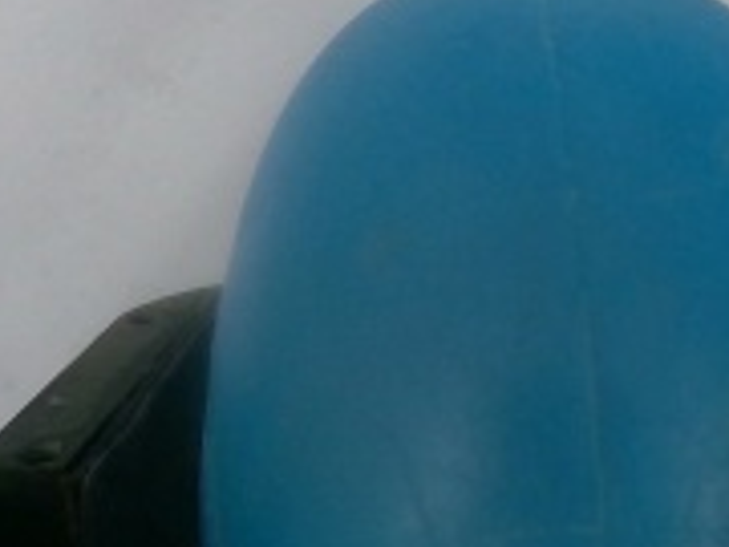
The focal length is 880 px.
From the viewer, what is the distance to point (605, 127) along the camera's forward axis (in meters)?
0.075

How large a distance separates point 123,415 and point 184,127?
144 mm

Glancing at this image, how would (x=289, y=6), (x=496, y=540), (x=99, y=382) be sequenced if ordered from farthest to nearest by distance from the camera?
(x=289, y=6), (x=99, y=382), (x=496, y=540)

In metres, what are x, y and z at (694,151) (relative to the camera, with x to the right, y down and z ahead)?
(0.029, -0.011, 0.074)

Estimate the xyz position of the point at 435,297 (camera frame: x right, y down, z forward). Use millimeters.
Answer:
(6, 2, 70)

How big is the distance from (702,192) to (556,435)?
0.025 meters

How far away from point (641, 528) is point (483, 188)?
30mm

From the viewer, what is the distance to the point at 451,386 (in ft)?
0.217

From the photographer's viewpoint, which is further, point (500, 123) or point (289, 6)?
point (289, 6)

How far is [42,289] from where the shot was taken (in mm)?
228

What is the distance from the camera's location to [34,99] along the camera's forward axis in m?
0.217

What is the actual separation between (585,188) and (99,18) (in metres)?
0.168

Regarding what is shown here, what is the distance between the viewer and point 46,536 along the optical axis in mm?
71

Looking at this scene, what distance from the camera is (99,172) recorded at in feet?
0.720

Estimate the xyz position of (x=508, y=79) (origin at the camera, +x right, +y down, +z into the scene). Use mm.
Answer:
(13, -18, 79)

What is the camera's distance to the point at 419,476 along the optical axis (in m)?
0.064

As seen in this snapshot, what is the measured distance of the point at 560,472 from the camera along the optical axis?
0.062 m

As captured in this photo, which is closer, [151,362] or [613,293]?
[613,293]

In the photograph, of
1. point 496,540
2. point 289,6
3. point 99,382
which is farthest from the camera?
point 289,6

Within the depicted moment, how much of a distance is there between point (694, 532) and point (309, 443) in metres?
0.029

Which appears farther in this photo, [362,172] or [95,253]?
[95,253]

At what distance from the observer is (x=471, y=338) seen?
68mm

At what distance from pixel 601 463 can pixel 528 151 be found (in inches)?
1.08
